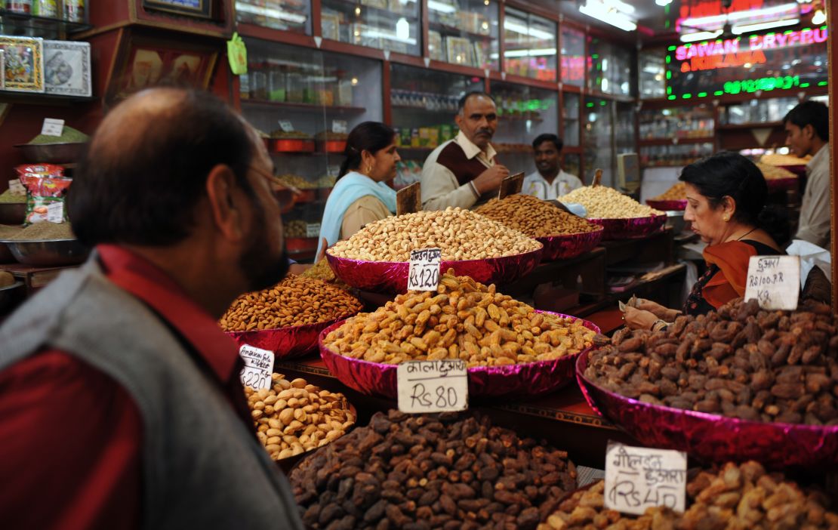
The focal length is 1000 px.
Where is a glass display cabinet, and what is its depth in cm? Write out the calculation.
Pixel: (306, 122)
Endpoints: (306, 258), (309, 48)
Span in the image = sqrt((309 - 306)^2 + (258 - 48)^2) = 210 px
Physical span ≈ 100.4 cm
Depth = focal length * physical span / span in the image = 1000 * 100.4 / 210 = 478.1 cm
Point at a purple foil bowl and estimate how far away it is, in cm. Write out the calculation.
Pixel: (477, 377)
Endpoints: (328, 369), (572, 374)
Span in the image = sqrt((572 - 328)^2 + (374 - 369)^2) = 244 px
Physical span ≈ 51.4 cm
Depth = focal length * physical span / span in the image = 1000 * 51.4 / 244 = 210.7 cm
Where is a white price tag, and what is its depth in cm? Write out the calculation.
Pixel: (644, 479)
Endpoints: (605, 475), (685, 482)
Span in the image = sqrt((685 - 605)^2 + (482 - 475)^2) = 80 px
Physical span ≈ 14.9 cm
Depth = focal length * physical span / span in the image = 1000 * 14.9 / 80 = 186.2 cm
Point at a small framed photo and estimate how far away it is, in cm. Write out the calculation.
Pixel: (67, 68)
Endpoints: (60, 40), (75, 95)
Span in the image = sqrt((75 - 60)^2 + (95 - 40)^2) = 57 px
Physical span ≈ 21.2 cm
Depth = focal length * physical span / span in the image = 1000 * 21.2 / 57 = 371.9 cm
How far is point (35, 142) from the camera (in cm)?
372.4
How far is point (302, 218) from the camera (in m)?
4.761
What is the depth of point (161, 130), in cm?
155.8
